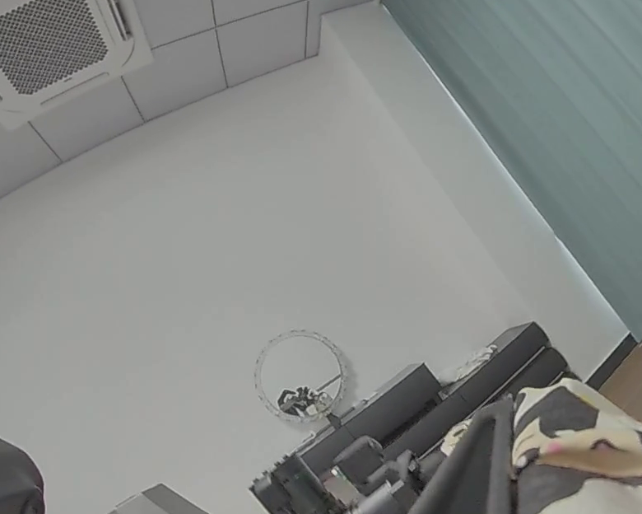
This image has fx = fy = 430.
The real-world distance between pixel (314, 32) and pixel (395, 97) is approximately 0.85 m.
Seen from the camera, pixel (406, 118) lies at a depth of 2.49 m.
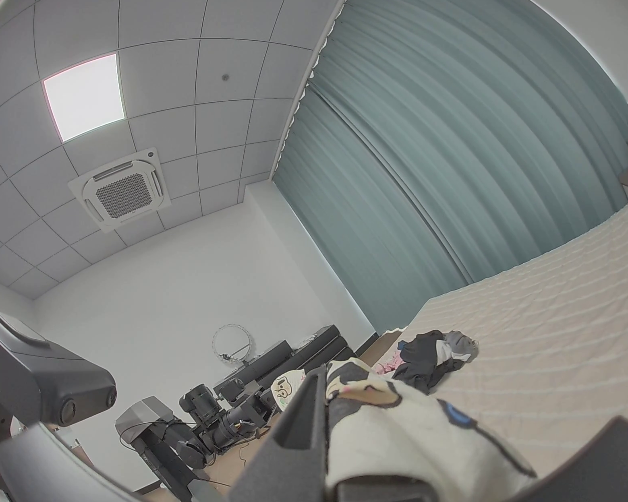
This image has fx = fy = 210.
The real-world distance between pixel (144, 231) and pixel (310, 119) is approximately 2.59 m.
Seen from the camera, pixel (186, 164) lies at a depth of 2.04 m.
